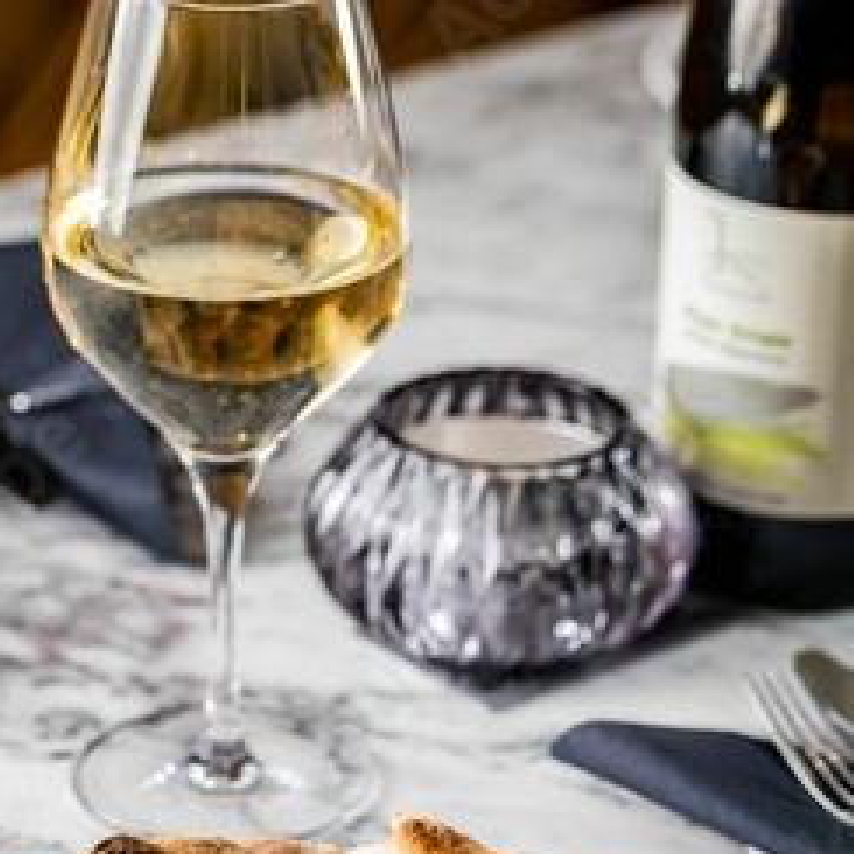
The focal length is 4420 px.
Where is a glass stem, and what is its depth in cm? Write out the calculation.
Pixel: (222, 673)
Edges: (222, 789), (225, 463)
Size in pixels = sqrt((225 - 222)**2 + (789 - 463)**2) = 326 px
Physical size ~ 8.9 cm
Depth = focal length * physical size / size in pixels = 4420 * 8.9 / 326 = 120.7 cm
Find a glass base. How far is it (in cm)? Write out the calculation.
Pixel: (232, 778)
Edges: (75, 778), (376, 768)
Size in pixels = sqrt((376 - 75)**2 + (778 - 768)**2) = 301 px
Physical size ~ 8.3 cm
Depth = focal length * physical size / size in pixels = 4420 * 8.3 / 301 = 121.9 cm
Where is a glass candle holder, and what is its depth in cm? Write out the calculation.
Pixel: (502, 523)
Edges: (306, 512), (694, 533)
Size in pixels = sqrt((694 - 306)**2 + (533 - 512)**2) = 389 px
Physical size ~ 11.0 cm
Depth = focal length * physical size / size in pixels = 4420 * 11.0 / 389 = 125.0 cm
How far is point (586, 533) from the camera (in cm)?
124.3
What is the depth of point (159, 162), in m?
1.134
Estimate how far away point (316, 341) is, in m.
1.127
